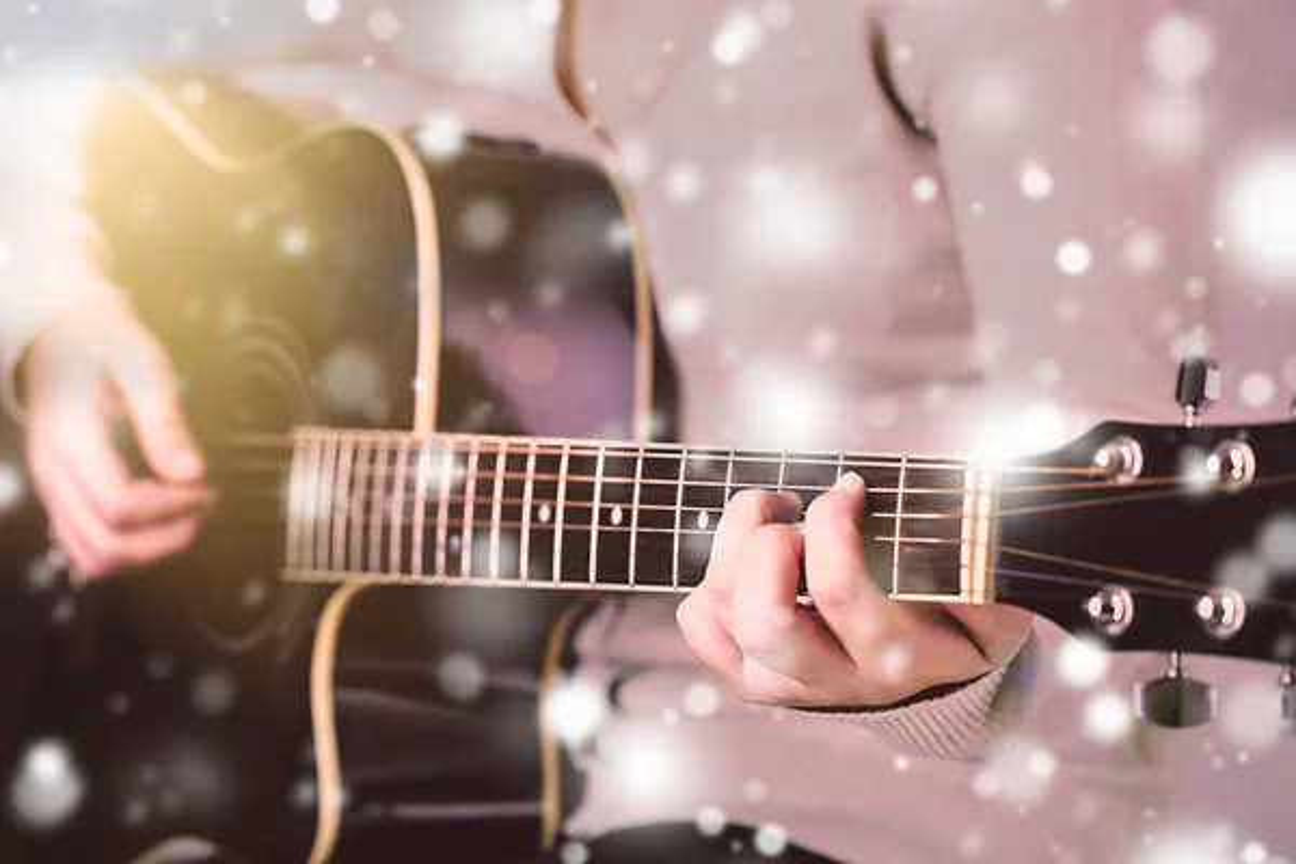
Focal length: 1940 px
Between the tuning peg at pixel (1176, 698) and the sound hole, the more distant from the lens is the sound hole.
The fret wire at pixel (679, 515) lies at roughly six hundred thirty-three millimetres from the camera.
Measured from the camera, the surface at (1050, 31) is six hundred sixty-seven millimetres away.
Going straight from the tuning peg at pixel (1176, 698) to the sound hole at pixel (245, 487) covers three hundred seventy-seven millimetres.
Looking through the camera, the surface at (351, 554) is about seven hundred twenty-one millimetres away.
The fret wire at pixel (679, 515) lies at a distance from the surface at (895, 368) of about one hundred forty-two millimetres.
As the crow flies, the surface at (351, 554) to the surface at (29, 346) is one hundred ninety-six millimetres.
